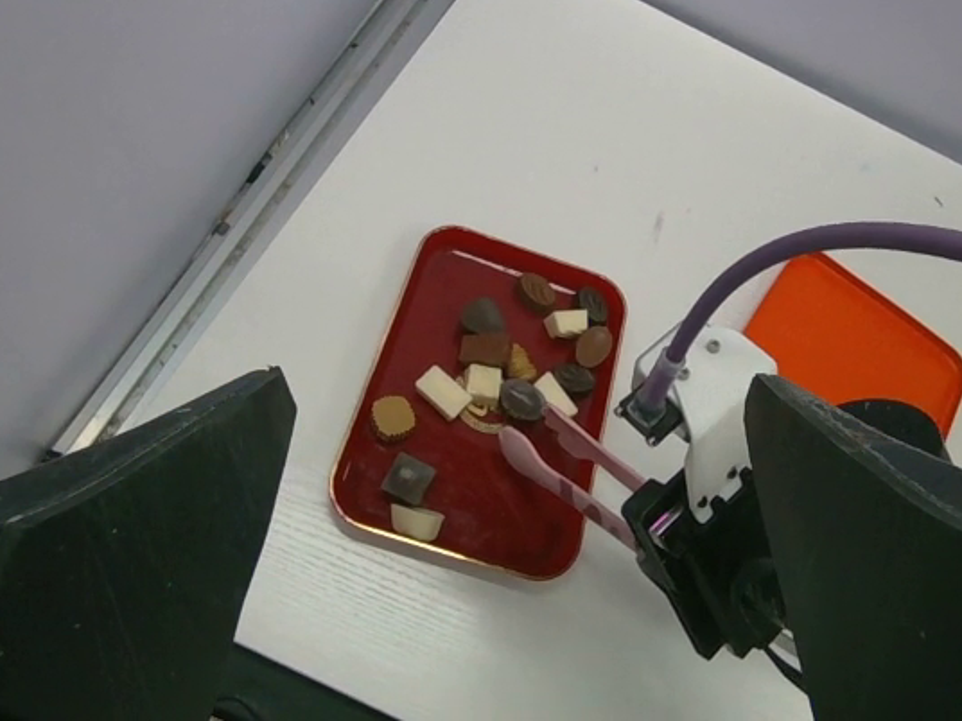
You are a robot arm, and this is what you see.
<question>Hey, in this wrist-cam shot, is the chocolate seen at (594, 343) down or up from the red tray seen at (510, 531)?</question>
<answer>up</answer>
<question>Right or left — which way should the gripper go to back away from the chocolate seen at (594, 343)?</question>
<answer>left</answer>
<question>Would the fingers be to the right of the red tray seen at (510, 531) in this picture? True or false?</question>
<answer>true</answer>
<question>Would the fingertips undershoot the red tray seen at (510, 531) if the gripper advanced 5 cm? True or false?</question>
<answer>true</answer>
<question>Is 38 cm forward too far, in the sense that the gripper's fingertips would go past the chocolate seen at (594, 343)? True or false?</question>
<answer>true</answer>
